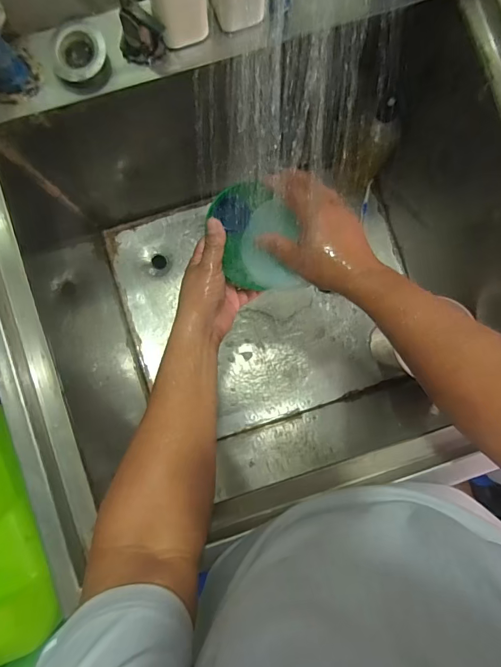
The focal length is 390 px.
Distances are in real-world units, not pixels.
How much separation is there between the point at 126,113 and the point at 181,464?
779 mm

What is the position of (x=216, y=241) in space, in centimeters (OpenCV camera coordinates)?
(-3.6, -9.6, 40.5)

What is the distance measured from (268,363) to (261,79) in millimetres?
512

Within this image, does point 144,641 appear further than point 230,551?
No

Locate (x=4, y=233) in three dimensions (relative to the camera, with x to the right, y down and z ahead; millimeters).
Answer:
(-291, -118, 459)

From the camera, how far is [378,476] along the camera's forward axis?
444 mm

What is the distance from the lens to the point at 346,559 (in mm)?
295

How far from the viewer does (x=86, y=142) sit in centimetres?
77.7

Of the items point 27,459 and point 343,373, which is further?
point 343,373

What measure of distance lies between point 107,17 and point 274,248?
34.3 centimetres

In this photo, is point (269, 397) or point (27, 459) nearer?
point (27, 459)

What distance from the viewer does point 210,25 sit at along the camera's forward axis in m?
0.463

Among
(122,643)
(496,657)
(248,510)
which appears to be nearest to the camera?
(496,657)

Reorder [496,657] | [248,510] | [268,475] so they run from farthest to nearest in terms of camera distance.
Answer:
1. [268,475]
2. [248,510]
3. [496,657]

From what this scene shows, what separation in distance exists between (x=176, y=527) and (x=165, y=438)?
74mm

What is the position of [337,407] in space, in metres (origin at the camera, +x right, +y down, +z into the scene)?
(0.188, 0.162, 0.841)

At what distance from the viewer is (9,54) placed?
0.428m

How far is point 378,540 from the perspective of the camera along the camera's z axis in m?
0.304

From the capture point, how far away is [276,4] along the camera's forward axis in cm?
46.7

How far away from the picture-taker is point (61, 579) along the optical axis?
0.411 meters

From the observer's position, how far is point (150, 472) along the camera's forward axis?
339 millimetres

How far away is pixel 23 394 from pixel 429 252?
806 mm

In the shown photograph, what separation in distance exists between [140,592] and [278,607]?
9.3 cm
